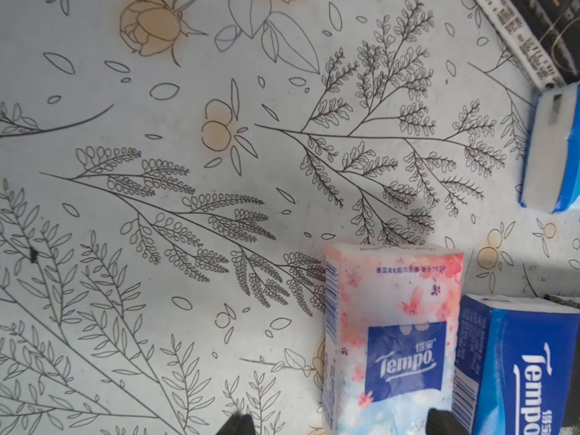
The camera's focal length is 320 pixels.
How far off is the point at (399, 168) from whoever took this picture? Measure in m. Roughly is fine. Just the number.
0.14
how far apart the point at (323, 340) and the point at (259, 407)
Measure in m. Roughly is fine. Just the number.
0.04
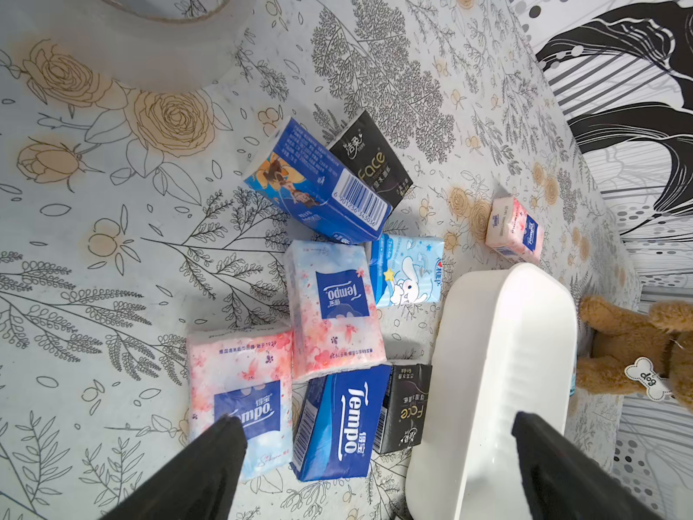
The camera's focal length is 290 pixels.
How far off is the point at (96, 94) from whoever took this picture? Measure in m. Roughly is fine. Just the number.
0.15
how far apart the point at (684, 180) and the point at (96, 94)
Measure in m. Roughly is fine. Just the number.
0.71
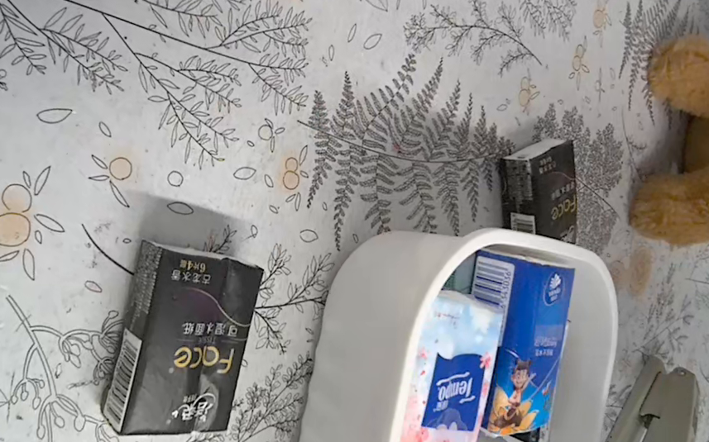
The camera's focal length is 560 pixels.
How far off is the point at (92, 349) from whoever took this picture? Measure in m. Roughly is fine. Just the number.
0.20
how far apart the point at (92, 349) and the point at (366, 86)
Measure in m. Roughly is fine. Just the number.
0.17
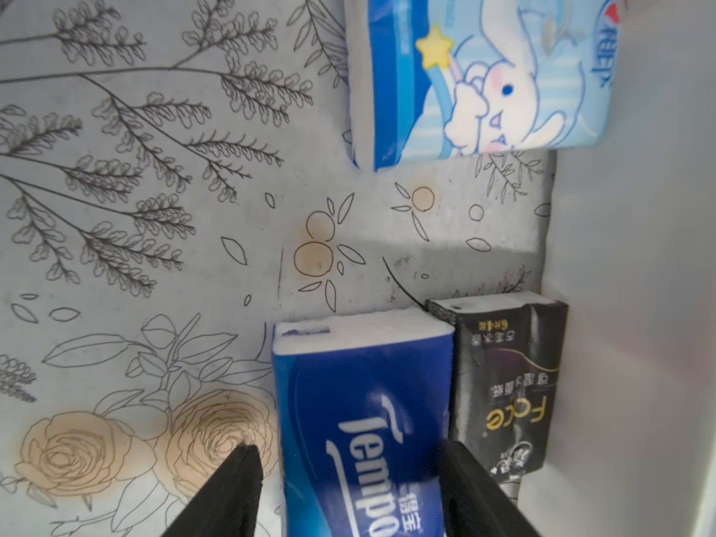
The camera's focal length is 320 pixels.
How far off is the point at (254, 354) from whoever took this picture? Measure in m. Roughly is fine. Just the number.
0.10
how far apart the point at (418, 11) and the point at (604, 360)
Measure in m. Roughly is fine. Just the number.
0.11
